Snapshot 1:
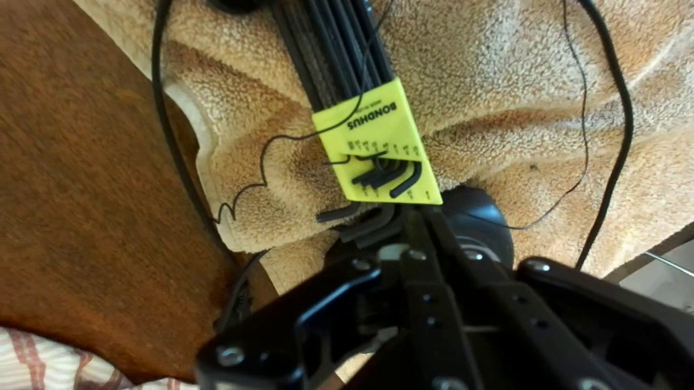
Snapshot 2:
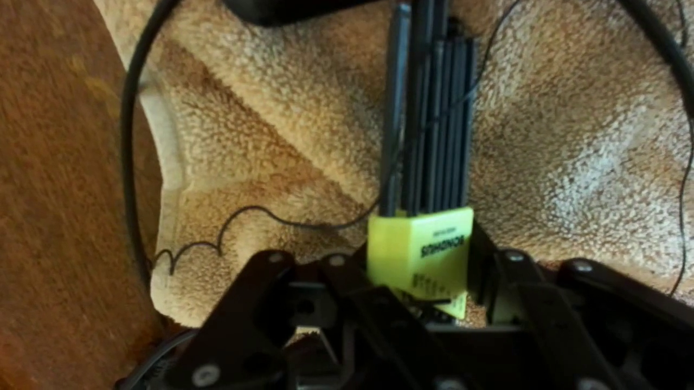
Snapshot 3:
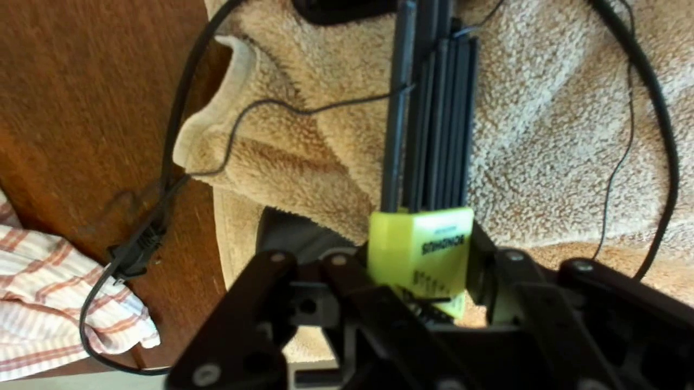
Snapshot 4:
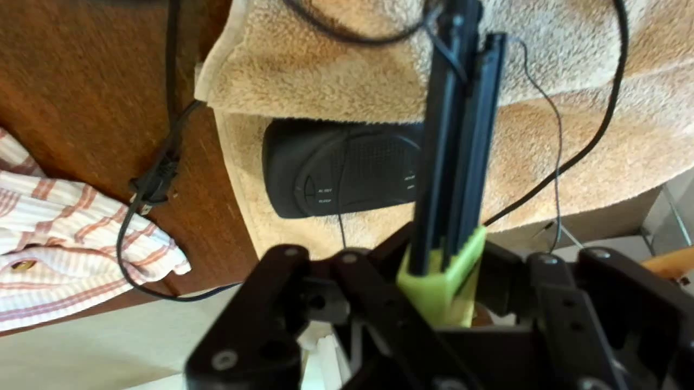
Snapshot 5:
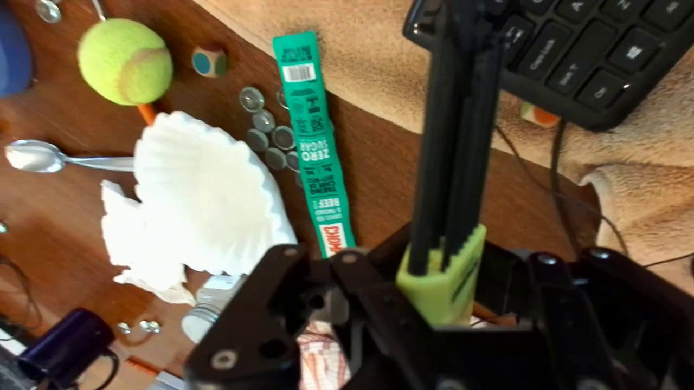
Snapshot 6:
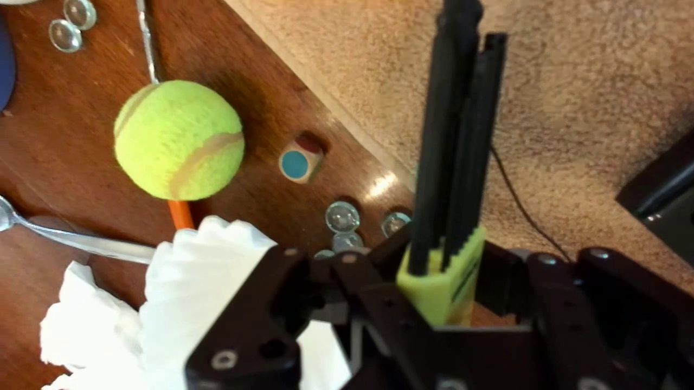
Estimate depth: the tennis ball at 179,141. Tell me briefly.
Approximately 19.3 centimeters.
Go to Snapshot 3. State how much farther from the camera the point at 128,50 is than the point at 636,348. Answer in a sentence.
My estimate is 7.9 centimeters.
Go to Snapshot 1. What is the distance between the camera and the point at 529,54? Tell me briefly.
Looks like 23.4 centimeters.
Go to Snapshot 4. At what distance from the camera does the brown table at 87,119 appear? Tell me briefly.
Estimated at 25.0 centimeters.
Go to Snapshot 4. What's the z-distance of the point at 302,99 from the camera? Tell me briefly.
Estimated at 20.2 centimeters.
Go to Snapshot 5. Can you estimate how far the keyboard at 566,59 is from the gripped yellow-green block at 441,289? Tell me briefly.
Approximately 17.4 centimeters.
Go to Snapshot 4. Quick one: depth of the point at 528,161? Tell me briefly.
Roughly 35.4 centimeters.
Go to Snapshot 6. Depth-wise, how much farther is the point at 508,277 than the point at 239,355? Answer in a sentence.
The gap is 3.1 centimeters.
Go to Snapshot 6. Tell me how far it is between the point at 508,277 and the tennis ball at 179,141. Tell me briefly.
Around 15.9 centimeters, point to point.
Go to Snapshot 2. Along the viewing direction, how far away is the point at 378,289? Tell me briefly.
Around 10.1 centimeters.
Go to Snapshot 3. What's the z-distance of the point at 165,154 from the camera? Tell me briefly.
About 22.6 centimeters from the camera.
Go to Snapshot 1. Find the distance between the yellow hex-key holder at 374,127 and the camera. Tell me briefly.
Looks like 18.8 centimeters.
